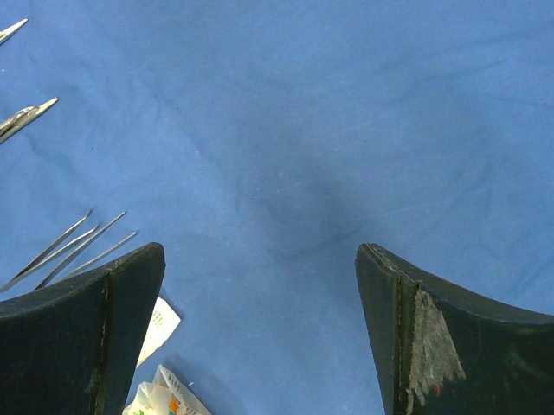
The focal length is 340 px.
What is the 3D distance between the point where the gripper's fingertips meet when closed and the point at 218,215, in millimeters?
125

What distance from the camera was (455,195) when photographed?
240mm

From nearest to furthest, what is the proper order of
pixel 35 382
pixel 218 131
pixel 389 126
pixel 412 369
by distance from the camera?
pixel 35 382 → pixel 412 369 → pixel 389 126 → pixel 218 131

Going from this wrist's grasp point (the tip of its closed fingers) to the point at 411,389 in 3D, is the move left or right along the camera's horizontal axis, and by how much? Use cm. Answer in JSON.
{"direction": "right", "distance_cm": 4.4}

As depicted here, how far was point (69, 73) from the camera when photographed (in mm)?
291

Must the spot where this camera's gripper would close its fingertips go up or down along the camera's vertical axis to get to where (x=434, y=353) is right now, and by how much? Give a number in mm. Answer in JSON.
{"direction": "down", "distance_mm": 17}

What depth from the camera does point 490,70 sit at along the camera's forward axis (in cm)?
23.8

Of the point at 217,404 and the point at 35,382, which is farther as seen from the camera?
the point at 217,404

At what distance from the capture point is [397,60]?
24.9cm

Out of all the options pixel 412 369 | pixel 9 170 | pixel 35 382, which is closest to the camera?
pixel 35 382

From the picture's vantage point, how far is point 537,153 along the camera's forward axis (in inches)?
9.14

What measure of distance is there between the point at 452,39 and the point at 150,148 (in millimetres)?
244

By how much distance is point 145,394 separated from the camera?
0.238m

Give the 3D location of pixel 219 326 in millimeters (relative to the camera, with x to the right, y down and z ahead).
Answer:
(-45, 90, 265)

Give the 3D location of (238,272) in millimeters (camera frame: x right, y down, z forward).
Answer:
(-30, 48, 264)

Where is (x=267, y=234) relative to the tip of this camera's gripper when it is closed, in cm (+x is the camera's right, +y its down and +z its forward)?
(0.1, 0.2, 11.1)

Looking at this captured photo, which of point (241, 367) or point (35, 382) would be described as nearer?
point (35, 382)

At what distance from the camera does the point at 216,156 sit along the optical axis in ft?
0.882

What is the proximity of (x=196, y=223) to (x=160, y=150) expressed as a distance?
0.067 m

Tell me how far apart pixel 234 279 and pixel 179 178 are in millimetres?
92

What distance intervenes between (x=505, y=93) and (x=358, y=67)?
0.104 meters

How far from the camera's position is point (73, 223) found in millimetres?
287

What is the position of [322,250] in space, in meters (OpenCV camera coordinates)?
(0.033, 0.030, 0.254)

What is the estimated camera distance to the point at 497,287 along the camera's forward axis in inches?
9.23

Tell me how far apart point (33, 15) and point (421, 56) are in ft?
1.083

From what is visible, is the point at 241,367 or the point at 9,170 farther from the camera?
the point at 9,170

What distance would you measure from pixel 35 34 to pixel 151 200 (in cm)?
18.5
